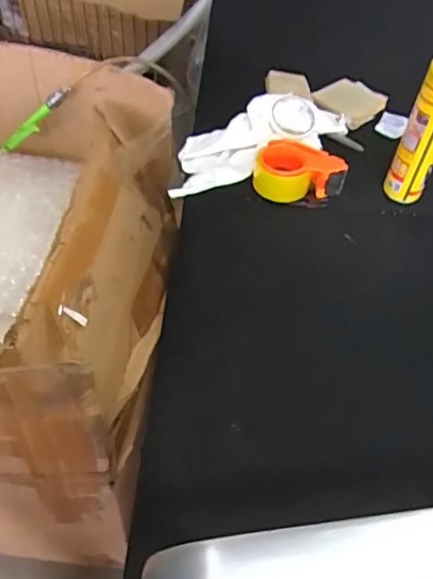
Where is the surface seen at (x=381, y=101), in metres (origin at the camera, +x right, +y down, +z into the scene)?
(0.333, -0.378, 1.099)

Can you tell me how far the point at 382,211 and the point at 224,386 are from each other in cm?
41.2

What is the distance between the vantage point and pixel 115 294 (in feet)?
2.818

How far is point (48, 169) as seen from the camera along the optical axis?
105.9 cm

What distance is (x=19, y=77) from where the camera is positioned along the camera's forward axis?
1004 millimetres

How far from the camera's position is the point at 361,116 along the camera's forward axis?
1064mm

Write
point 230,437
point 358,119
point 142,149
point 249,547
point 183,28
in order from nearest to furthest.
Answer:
point 249,547, point 230,437, point 142,149, point 358,119, point 183,28

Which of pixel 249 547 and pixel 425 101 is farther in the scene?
pixel 425 101

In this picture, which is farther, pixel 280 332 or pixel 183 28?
pixel 183 28

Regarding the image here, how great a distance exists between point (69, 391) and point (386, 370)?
1.474 feet

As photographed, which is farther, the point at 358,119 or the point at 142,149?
the point at 358,119

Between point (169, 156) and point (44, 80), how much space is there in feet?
0.870

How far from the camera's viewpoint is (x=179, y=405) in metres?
0.825

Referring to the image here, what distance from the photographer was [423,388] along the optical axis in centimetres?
78.2

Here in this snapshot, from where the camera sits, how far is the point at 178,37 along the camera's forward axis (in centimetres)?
215.0

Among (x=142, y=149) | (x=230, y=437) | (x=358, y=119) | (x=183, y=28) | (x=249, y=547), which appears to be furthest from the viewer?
(x=183, y=28)

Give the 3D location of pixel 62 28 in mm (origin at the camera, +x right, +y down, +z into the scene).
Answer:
(-644, -1091, 2293)

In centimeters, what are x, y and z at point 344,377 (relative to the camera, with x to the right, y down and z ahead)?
(18.9, 12.9, 79.2)

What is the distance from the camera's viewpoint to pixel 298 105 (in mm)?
1005

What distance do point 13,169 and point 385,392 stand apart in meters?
0.794

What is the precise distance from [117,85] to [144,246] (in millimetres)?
289

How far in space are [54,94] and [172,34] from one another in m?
1.314

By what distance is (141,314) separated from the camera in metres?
0.911
